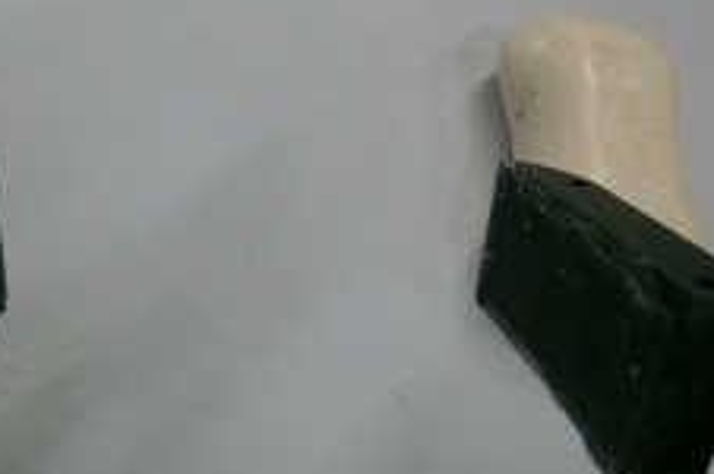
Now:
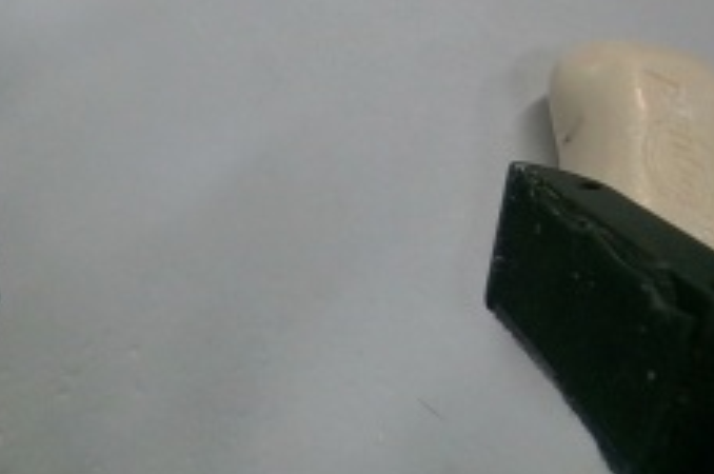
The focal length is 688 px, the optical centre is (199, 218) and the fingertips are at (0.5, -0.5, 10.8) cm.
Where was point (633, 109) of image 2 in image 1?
[584, 81]
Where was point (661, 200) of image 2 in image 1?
[617, 170]
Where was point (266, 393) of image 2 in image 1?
[225, 386]
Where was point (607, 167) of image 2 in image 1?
[562, 139]
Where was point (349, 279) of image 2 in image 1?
[308, 263]
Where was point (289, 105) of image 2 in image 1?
[238, 87]
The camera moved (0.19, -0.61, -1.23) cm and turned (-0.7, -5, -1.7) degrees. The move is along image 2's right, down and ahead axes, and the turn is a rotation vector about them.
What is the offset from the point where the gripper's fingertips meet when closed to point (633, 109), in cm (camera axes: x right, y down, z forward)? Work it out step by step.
In image 1: (584, 81)
Lens distortion: small
Corrected for the turn = (584, 81) rotated by (0.7, 5, 1.7) degrees = (673, 77)
Parallax in x = 673 - 633 = 40 px
Pixels from centre = 673 - 199 = 474 px
Depth = (focal length * move right - pixels from centre * move ahead) / parallax = (688 * 0.19 - 474 * (-1.23)) / 40 = (130.72 - (-583.02)) / 40 = 713.74 / 40 = 17.8 cm
Right of the camera = (x - centre x) * depth / focal length = (633 - 199) * 17.8 / 688 = 11.2 cm
Down from the camera = (y - centre y) * depth / focal length = (109 - 218) * 17.8 / 688 = -2.8 cm
Offset = (right, down, depth) - fingertips = (11.2, -2.8, 17.8) - (0.5, -0.5, 10.8) = (10.7, -2.3, 7.0) cm
Between the fingers? no
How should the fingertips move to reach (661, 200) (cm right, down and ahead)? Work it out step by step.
In image 1: (617, 170)
Lens distortion: small
Corrected for the turn = (617, 170) rotated by (0.7, 5, 1.7) degrees = (706, 173)
Parallax in x = 706 - 661 = 45 px
Pixels from centre = 706 - 199 = 507 px
Depth = (focal length * move right - pixels from centre * move ahead) / parallax = (688 * 0.19 - 507 * (-1.23)) / 45 = (130.72 - (-623.61)) / 45 = 754.33 / 45 = 16.8 cm
Right of the camera = (x - centre x) * depth / focal length = (661 - 199) * 16.8 / 688 = 11.3 cm
Down from the camera = (y - centre y) * depth / focal length = (200 - 218) * 16.8 / 688 = -0.4 cm
Offset = (right, down, depth) - fingertips = (11.3, -0.4, 16.8) - (0.5, -0.5, 10.8) = (10.8, 0.1, 6.0) cm
Between the fingers? no
